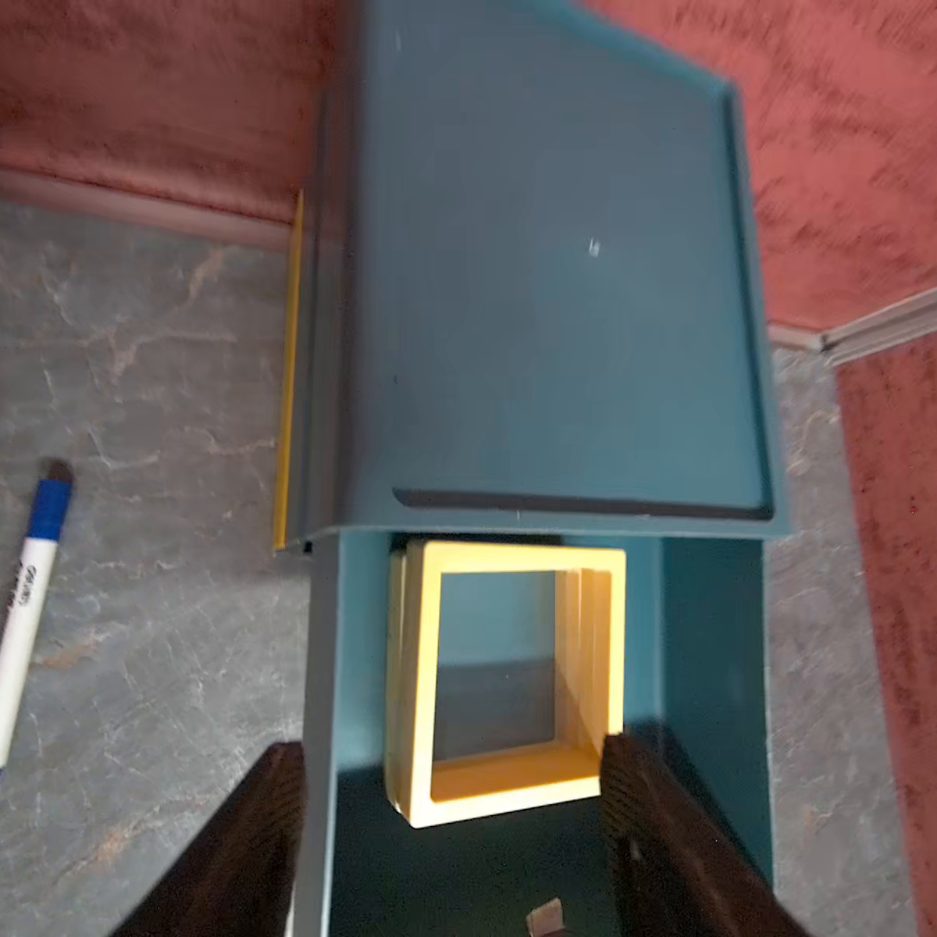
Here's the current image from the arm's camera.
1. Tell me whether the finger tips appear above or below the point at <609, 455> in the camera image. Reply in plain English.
In the camera image, the finger tips are below the point at <609, 455>.
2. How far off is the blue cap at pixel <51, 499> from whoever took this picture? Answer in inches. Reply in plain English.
11.5 inches from the camera.
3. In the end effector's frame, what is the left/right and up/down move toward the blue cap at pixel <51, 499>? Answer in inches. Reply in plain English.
Shift 8.8 inches left and 2.3 inches down.
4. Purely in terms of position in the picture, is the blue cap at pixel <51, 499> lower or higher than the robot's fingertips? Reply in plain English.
The blue cap at pixel <51, 499> is higher in the picture.
